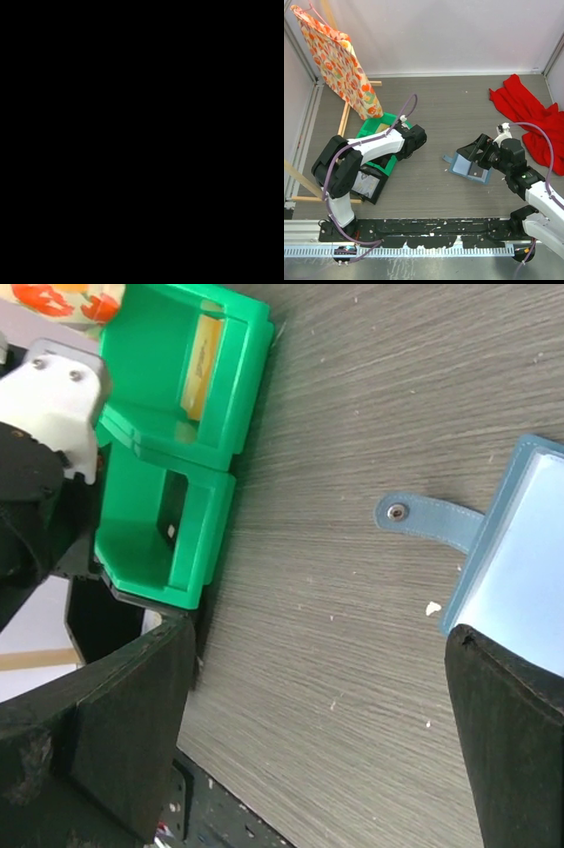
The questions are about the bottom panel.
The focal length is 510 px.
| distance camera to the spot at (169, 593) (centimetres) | 42.9 |
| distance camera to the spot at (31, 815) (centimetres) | 7.2 |
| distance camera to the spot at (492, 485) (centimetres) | 23.6 |
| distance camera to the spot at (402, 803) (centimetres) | 28.3 |
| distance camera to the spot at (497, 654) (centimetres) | 11.0 |
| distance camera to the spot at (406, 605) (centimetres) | 28.1 |
